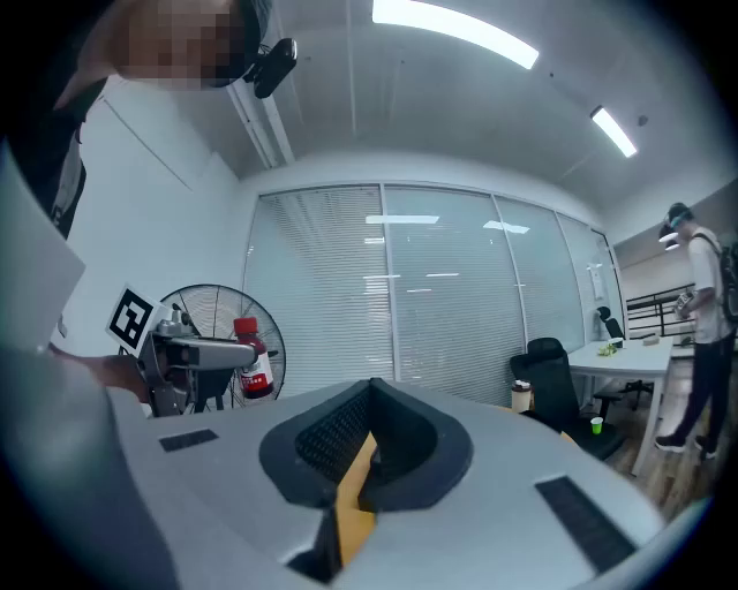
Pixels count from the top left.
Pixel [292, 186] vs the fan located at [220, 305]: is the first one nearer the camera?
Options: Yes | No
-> No
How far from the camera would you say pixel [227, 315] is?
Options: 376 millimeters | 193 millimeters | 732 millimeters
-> 732 millimeters
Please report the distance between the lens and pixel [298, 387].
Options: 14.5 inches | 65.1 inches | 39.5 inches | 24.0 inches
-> 39.5 inches
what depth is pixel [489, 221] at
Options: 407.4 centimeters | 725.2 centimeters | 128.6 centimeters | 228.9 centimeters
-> 128.6 centimeters
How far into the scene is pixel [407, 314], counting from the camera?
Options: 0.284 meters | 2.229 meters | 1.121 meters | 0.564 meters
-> 1.121 meters
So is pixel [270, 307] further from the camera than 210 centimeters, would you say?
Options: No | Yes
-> No
